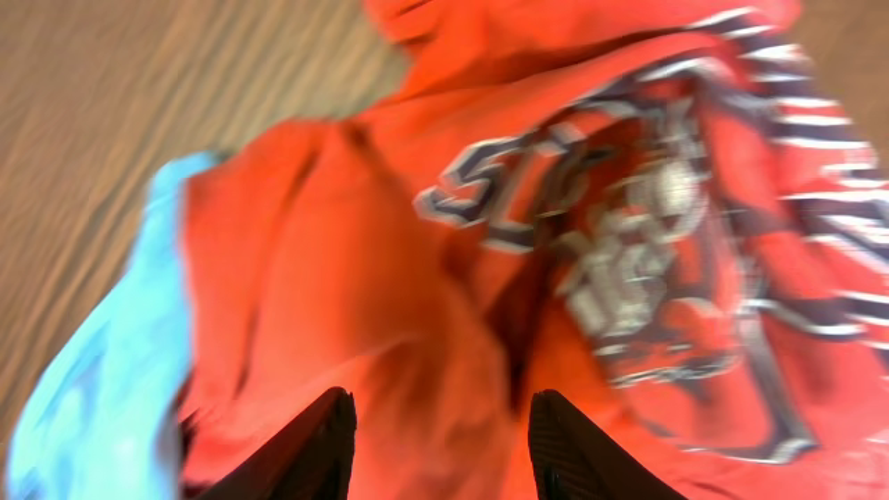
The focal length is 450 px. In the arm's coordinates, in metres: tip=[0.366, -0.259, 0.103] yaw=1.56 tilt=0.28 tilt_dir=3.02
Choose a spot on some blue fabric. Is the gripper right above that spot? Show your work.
Blue fabric: pixel (93, 449)
Spot straight below the gripper: (436, 346)
Offset right in the picture ≈ -0.123 m
Offset up in the picture ≈ -0.048 m
Picture right, in the arm's axes = (cos(yaw), sin(yaw)) = (cos(1.56), sin(1.56)) = (0.011, 1.000)
Picture up, in the arm's axes = (-sin(yaw), cos(yaw)) = (-1.000, 0.011)
Move = offset right × picture right + offset up × picture up = -0.123 × (0.011, 1.000) + (-0.048) × (-1.000, 0.011) = (0.047, -0.124) m
Target = tip + move = (0.366, -0.259) + (0.047, -0.124) = (0.413, -0.383) m
Length of the move = √(0.047² + (-0.124)²) = 0.133 m
Lined up (within 0.02 m)? 0.133 ≥ 0.02, so no
